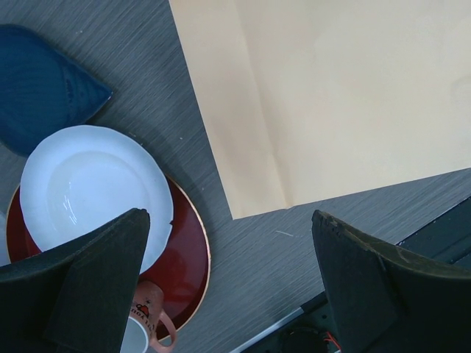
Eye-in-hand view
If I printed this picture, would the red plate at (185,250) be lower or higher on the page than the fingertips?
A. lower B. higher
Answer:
A
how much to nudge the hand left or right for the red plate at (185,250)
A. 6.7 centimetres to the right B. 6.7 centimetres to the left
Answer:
B
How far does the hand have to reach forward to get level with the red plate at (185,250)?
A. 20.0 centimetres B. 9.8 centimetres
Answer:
B
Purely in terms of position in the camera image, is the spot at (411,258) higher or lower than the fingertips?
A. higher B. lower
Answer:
B
